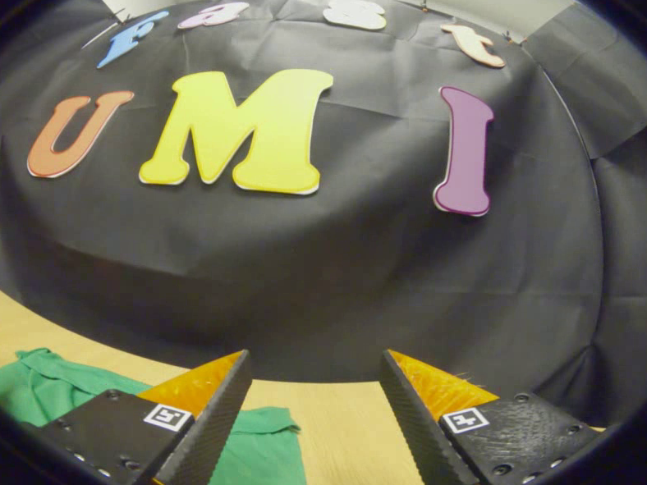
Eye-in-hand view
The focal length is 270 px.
The range from the camera to the point at (151,348) is 371 mm.
The point at (143,107) has a depth from the camera of 410 mm.
Relative to the camera, the point at (147,321) sits at a depth of 372 mm.
From where the picture was taken, the point at (300,79) is about 446 mm away.
Seen from the camera, the point at (264,290) lies at a depth of 406 mm.
